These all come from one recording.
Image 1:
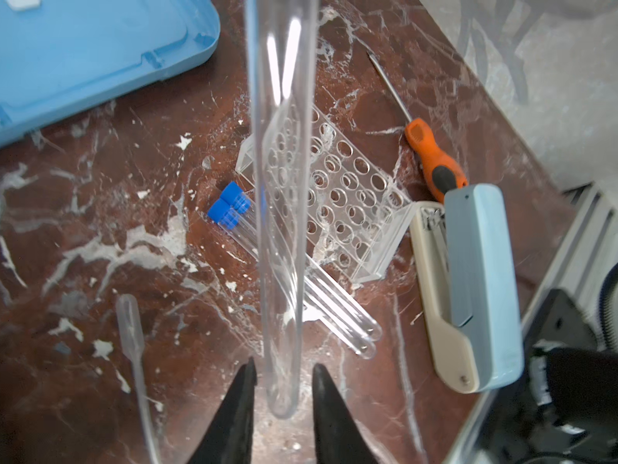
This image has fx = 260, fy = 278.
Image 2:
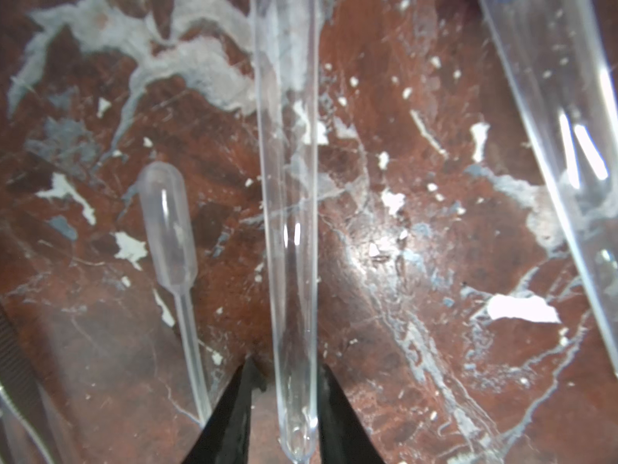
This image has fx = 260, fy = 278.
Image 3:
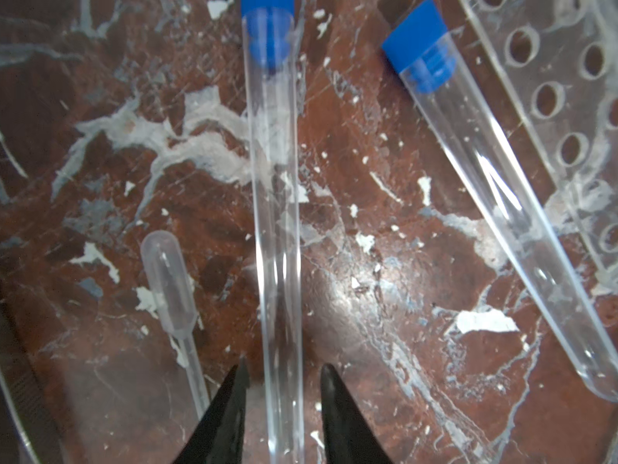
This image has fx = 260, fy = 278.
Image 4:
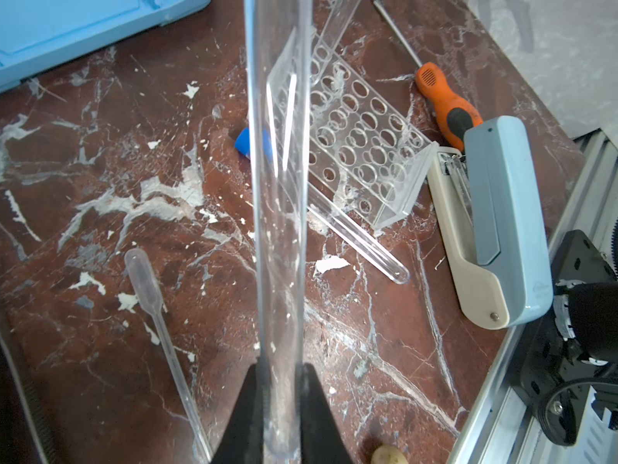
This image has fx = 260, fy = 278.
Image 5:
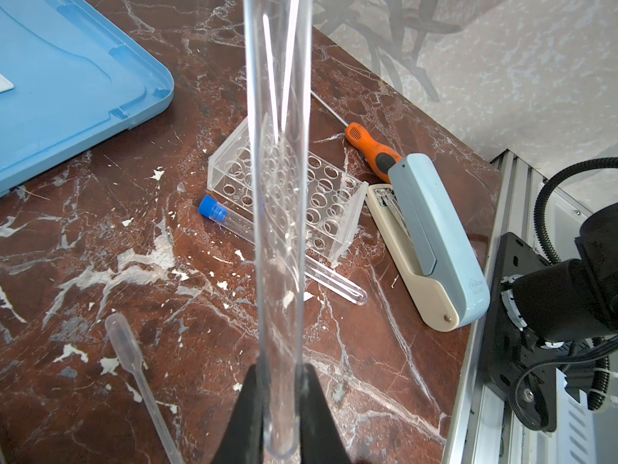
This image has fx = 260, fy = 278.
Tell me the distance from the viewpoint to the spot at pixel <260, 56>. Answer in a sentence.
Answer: In camera coordinates, the spot at pixel <260, 56> has a depth of 61 mm.
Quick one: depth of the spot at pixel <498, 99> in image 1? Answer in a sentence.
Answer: The distance between the lens and the spot at pixel <498, 99> in image 1 is 455 mm.
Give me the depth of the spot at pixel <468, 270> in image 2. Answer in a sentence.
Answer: From the lens, the spot at pixel <468, 270> in image 2 is about 91 mm away.
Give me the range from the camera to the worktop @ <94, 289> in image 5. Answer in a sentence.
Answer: The range from the camera to the worktop @ <94, 289> in image 5 is 162 mm.
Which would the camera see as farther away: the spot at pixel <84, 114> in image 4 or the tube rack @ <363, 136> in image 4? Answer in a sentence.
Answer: Comparing the spot at pixel <84, 114> in image 4 with the tube rack @ <363, 136> in image 4, the object at greater depth is the tube rack @ <363, 136> in image 4.
